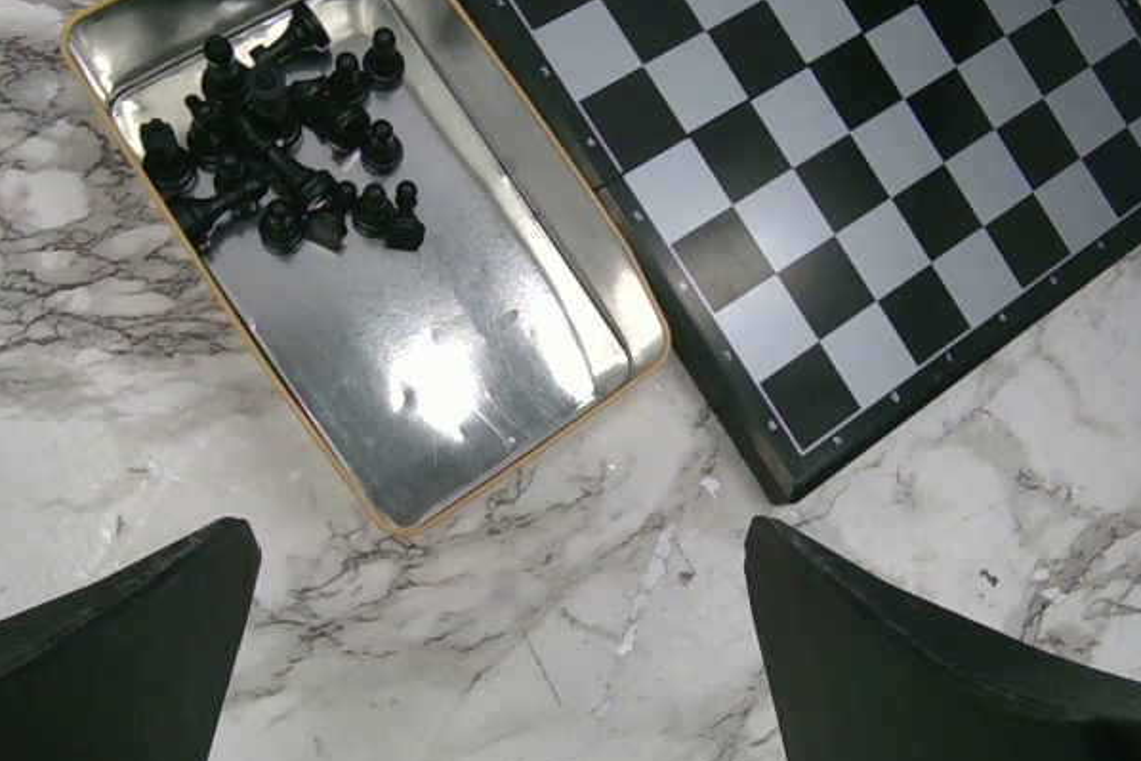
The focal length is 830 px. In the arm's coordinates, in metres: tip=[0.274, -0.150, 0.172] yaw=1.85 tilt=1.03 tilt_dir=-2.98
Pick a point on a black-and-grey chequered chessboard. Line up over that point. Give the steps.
Black-and-grey chequered chessboard: pixel (886, 143)
Going straight down, the gripper lands at: (430, 546)
Offset right in the image ≈ 0.183 m
Offset up in the image ≈ 0.164 m
Image right, in the arm's axes = (cos(yaw), sin(yaw)) = (cos(1.85), sin(1.85)) = (-0.276, 0.961)
Image up, in the arm's axes = (-sin(yaw), cos(yaw)) = (-0.961, -0.276)
Move = offset right * image right + offset up * image up = 0.183 * (-0.276, 0.961) + 0.164 * (-0.961, -0.276) = (-0.208, 0.131) m
New position = tip + move = (0.274, -0.150) + (-0.208, 0.131) = (0.066, -0.019) m
Distance to move = sqrt((-0.208)^2 + 0.131^2) = 0.246 m
Lined up to begin with (within 0.02 m)? 0.246 >= 0.02, so no
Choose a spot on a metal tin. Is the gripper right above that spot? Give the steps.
Metal tin: pixel (443, 349)
Going straight down, the gripper lands at: (430, 546)
Offset right in the image ≈ 0.003 m
Offset up in the image ≈ 0.073 m
Image right, in the arm's axes = (cos(yaw), sin(yaw)) = (cos(1.85), sin(1.85)) = (-0.276, 0.961)
Image up, in the arm's axes = (-sin(yaw), cos(yaw)) = (-0.961, -0.276)
Move = offset right * image right + offset up * image up = 0.003 * (-0.276, 0.961) + 0.073 * (-0.961, -0.276) = (-0.071, -0.017) m
New position = tip + move = (0.274, -0.150) + (-0.071, -0.017) = (0.203, -0.167) m
Distance to move = sqrt((-0.071)^2 + (-0.017)^2) = 0.073 m
Lined up (within 0.02 m)? 0.073 >= 0.02, so no
